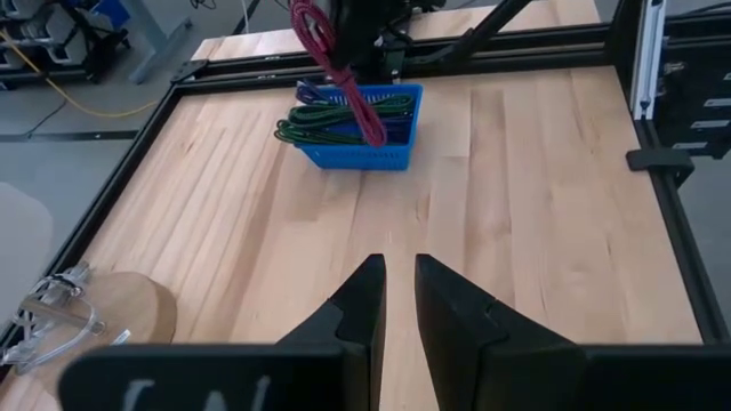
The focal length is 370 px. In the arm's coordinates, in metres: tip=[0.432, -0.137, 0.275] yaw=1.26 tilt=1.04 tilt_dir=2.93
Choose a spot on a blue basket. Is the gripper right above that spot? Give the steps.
Blue basket: at (364, 151)
Spot straight below the gripper: below the picture
Gap right in the picture: about -0.051 m
Gap up in the picture: about 0.286 m
Picture right, in the arm's axes = (cos(yaw), sin(yaw)) = (cos(1.26), sin(1.26)) = (0.306, 0.952)
Picture up, in the arm's axes = (-sin(yaw), cos(yaw)) = (-0.952, 0.306)
Move = gap right * picture right + gap up * picture up = -0.051 * (0.306, 0.952) + 0.286 * (-0.952, 0.306) = (-0.288, 0.039) m
Target = tip + move = (0.432, -0.137) + (-0.288, 0.039) = (0.144, -0.098) m
Length of the move = sqrt((-0.288)^2 + 0.039^2) = 0.291 m
Lined up (within 0.02 m)? 0.291 >= 0.02, so no
